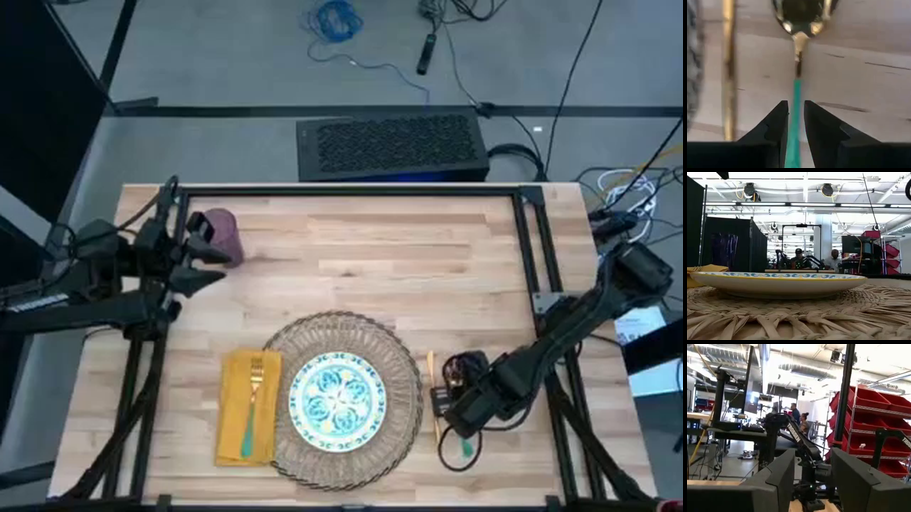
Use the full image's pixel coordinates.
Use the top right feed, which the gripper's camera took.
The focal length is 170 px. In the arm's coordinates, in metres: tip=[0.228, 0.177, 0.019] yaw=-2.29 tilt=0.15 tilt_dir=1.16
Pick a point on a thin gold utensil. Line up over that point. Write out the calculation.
Thin gold utensil: at (729, 61)
Spot straight below the gripper: (797, 89)
Gap right in the image ≈ -0.053 m
Gap up in the image ≈ 0.020 m
Image right, in the arm's axes = (cos(yaw), sin(yaw)) = (cos(-2.29), sin(-2.29)) = (-0.659, -0.752)
Image up, in the arm's axes = (-sin(yaw), cos(yaw)) = (0.752, -0.659)
Move = gap right × image right + gap up × image up = -0.053 × (-0.659, -0.752) + 0.020 × (0.752, -0.659) = (0.050, 0.027) m
Target = tip + move = (0.228, 0.177) + (0.050, 0.027) = (0.278, 0.204) m
Distance to move = √(0.050² + 0.027²) = 0.057 m
Lined up before moving (within 0.02 m)? 0.057 ≥ 0.02, so no
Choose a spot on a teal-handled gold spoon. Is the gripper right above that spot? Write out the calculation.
Teal-handled gold spoon: at (804, 7)
Spot straight below the gripper: (797, 89)
Gap right in the image ≈ 0.002 m
Gap up in the image ≈ 0.060 m
Image right, in the arm's axes = (cos(yaw), sin(yaw)) = (cos(-2.29), sin(-2.29)) = (-0.659, -0.752)
Image up, in the arm's axes = (-sin(yaw), cos(yaw)) = (0.752, -0.659)
Move = gap right × image right + gap up × image up = 0.002 × (-0.659, -0.752) + 0.060 × (0.752, -0.659) = (0.044, -0.041) m
Target = tip + move = (0.228, 0.177) + (0.044, -0.041) = (0.272, 0.136) m
Distance to move = √(0.044² + (-0.041)²) = 0.060 m
Lined up (within 0.02 m)? 0.060 ≥ 0.02, so no
